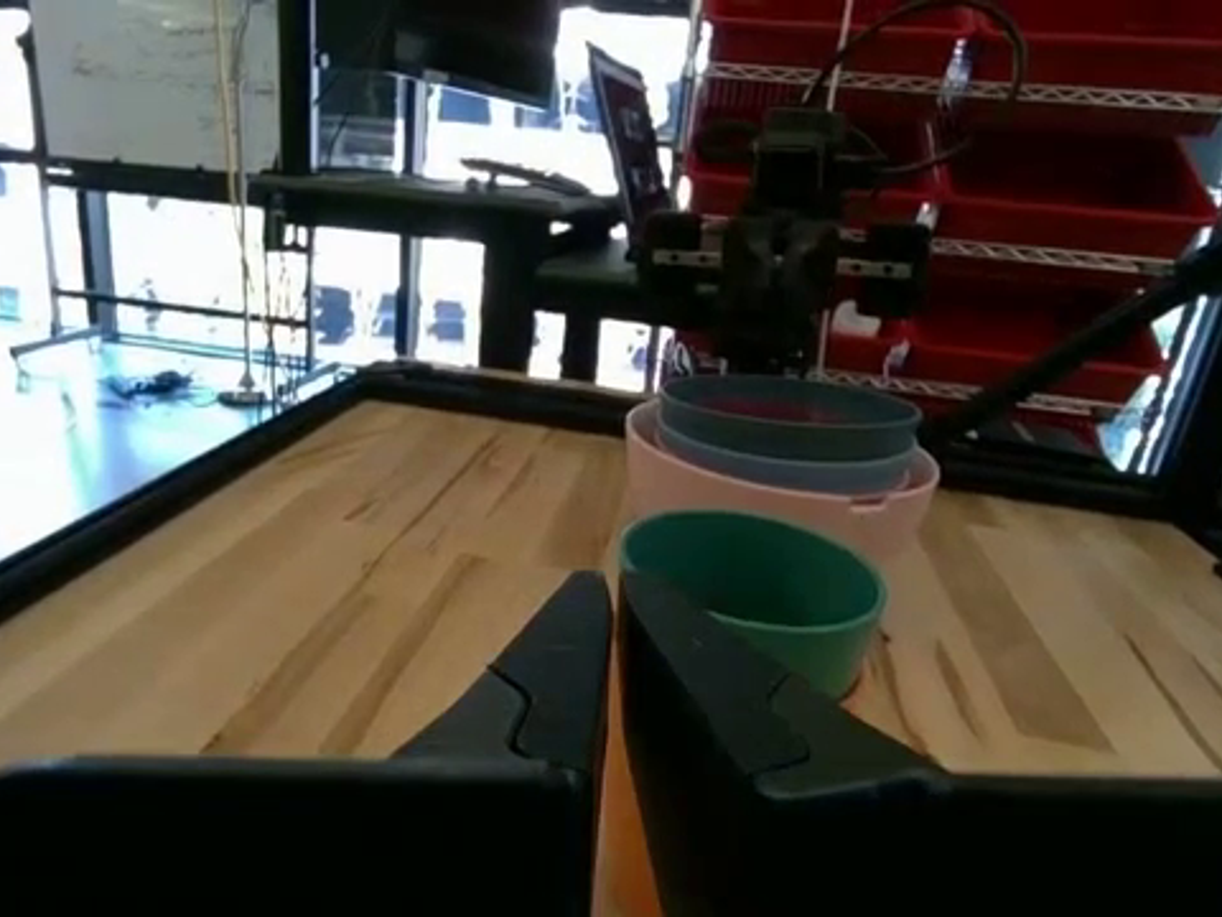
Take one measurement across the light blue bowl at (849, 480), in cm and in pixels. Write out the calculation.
Physical size ≈ 12.8 cm
Edges: (666, 449), (906, 476)
Apparent size = √((906 − 666)² + (476 − 449)²) = 242 px
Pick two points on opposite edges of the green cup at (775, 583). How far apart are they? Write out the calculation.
Physical size ≈ 7.4 cm
Edges: (665, 515), (868, 641)
Apparent size = √((868 − 665)² + (641 − 515)²) = 239 px
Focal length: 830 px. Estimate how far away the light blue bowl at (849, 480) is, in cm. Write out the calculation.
Depth = focal length × physical size / apparent size = 830 × 12.8 / 242 = 43.9 cm
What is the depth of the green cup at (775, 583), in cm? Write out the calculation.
Depth = focal length × physical size / apparent size = 830 × 7.4 / 239 = 25.7 cm
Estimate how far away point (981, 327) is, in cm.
205.8
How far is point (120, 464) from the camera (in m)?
2.503
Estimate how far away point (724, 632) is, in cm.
8.4
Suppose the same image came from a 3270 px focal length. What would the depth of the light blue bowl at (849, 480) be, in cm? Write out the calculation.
Depth = focal length × physical size / apparent size = 3270 × 12.8 / 242 = 173.0 cm
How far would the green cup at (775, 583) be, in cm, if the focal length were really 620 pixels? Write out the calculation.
Depth = focal length × physical size / apparent size = 620 × 7.4 / 239 = 19.2 cm
